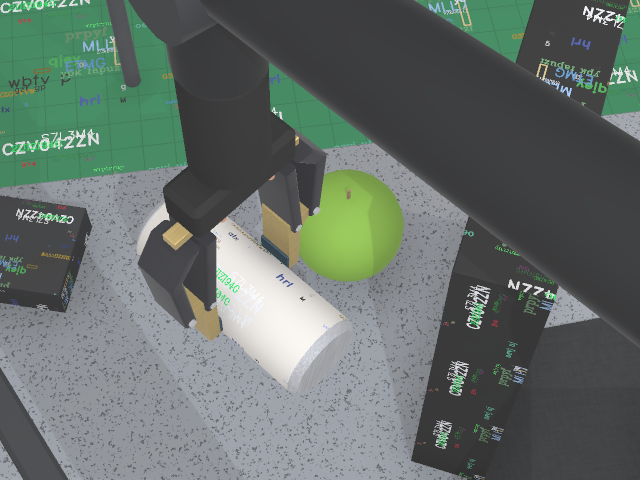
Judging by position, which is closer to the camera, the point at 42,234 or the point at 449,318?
the point at 449,318

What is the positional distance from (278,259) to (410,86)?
366mm

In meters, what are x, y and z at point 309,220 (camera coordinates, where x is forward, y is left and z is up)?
(0.830, 0.007, 0.014)

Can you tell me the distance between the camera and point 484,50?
0.333m

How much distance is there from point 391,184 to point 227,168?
405 millimetres

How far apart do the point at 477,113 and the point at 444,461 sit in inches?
20.02

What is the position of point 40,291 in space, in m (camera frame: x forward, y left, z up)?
(0.842, 0.202, -0.037)

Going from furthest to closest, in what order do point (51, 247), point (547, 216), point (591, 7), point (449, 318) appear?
point (51, 247)
point (591, 7)
point (449, 318)
point (547, 216)

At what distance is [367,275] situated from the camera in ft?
2.779

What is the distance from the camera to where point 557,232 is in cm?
29.3

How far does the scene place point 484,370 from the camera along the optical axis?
649 mm

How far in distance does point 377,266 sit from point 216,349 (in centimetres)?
13.3

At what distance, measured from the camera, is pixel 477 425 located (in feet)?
2.354

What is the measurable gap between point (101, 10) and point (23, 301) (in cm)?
130.7

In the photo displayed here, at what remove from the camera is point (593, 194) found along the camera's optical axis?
288 millimetres

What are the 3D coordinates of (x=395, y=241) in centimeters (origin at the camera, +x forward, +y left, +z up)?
(84.1, -5.5, -0.1)

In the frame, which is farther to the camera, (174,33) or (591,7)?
(591,7)

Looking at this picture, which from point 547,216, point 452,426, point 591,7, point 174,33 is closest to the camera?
point 547,216

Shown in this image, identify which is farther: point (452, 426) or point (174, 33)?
point (452, 426)

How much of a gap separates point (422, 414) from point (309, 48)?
41.2cm

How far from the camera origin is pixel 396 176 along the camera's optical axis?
3.045ft

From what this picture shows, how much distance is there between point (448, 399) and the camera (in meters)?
0.698

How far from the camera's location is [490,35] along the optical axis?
2.049 m
